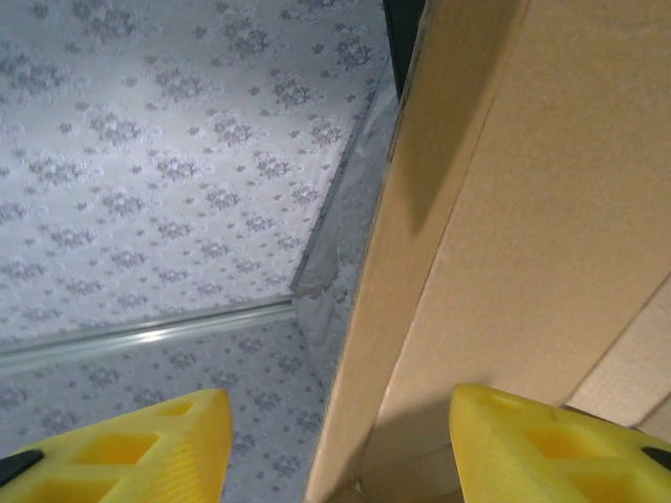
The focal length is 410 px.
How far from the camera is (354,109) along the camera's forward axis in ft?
1.797

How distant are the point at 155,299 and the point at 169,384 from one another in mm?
154

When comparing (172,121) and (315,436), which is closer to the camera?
(172,121)

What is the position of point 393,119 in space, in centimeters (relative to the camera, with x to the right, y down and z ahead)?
(6.7, -15.6, 48.2)

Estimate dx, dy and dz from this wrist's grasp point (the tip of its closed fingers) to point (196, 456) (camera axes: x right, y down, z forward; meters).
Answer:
(-0.027, 0.002, -0.019)

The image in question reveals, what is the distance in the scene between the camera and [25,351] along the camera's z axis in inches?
26.55

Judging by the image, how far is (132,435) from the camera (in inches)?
2.83

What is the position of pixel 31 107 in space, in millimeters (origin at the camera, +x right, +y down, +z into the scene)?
(-300, -143, 399)

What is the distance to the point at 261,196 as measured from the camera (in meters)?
0.615

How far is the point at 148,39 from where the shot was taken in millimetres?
389

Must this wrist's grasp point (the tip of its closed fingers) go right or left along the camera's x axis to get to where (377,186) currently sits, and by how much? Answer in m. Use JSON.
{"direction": "right", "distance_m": 0.052}

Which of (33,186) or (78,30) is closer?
(78,30)

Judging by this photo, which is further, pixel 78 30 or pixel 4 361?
pixel 4 361

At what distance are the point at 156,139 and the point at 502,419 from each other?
0.498 m

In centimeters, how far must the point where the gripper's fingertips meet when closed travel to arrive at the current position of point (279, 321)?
79.7

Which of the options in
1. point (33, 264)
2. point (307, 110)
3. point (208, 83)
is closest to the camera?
point (208, 83)

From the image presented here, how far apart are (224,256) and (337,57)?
0.374 m

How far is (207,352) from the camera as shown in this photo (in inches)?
30.77

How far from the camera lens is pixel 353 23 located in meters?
0.452

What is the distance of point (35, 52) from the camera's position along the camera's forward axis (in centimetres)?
36.5

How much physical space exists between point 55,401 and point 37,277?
0.741ft

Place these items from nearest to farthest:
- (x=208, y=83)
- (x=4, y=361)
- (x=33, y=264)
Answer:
(x=208, y=83) < (x=33, y=264) < (x=4, y=361)

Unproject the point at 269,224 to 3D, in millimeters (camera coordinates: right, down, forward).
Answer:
(-110, -45, 673)

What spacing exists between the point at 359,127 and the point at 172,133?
9.50 inches

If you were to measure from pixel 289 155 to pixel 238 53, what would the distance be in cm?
16.3

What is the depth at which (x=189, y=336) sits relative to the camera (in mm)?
791

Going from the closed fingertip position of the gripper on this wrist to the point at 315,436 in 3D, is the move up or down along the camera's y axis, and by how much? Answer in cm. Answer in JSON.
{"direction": "down", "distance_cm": 30.0}
